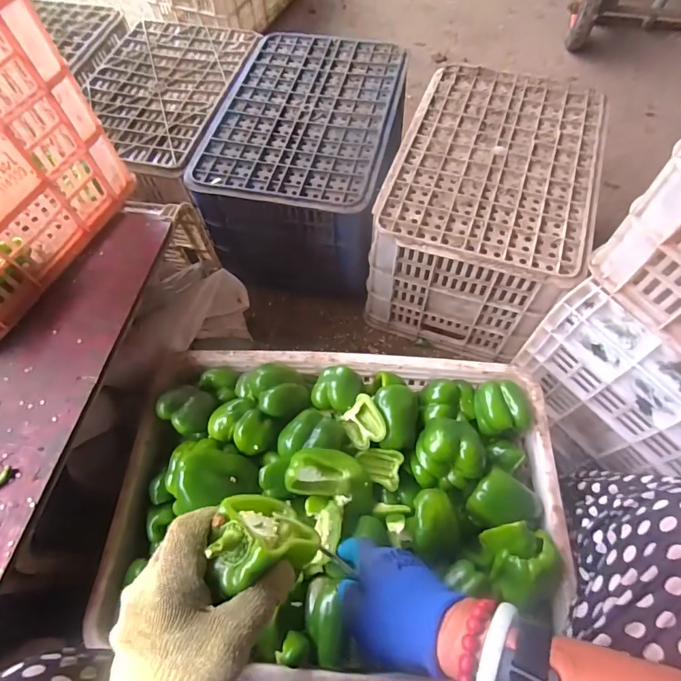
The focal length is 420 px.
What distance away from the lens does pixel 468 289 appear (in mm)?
731

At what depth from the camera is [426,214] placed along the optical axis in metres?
0.711

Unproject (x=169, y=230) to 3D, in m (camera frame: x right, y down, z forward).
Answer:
(-0.248, -0.160, 0.617)

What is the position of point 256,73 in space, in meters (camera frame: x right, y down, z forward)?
(-0.182, -0.578, 0.919)

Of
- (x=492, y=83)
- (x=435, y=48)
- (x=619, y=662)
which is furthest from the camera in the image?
(x=435, y=48)

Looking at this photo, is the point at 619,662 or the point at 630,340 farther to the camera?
the point at 630,340

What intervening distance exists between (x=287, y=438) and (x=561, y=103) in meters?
0.826

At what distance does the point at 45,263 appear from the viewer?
55.8 centimetres

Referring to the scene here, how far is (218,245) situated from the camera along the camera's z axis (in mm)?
920

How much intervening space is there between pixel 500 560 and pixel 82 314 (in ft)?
1.922

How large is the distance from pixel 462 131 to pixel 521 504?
66.7 cm

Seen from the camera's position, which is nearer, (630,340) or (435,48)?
(630,340)

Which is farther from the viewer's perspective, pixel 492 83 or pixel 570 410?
pixel 492 83

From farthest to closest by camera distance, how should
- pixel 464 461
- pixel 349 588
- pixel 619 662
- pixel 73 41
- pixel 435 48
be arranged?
pixel 435 48, pixel 73 41, pixel 464 461, pixel 349 588, pixel 619 662

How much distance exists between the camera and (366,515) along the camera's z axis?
498 millimetres

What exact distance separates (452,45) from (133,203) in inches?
50.26

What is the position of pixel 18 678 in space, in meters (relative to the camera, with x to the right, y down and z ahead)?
(-0.226, 0.238, 0.298)

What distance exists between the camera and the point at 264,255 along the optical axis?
93.4 cm

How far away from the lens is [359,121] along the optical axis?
0.836 metres

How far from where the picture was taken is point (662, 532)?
330 millimetres

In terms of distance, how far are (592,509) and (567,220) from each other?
0.448m

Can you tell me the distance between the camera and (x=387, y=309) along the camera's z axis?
873mm

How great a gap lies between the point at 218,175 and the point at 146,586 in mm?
693
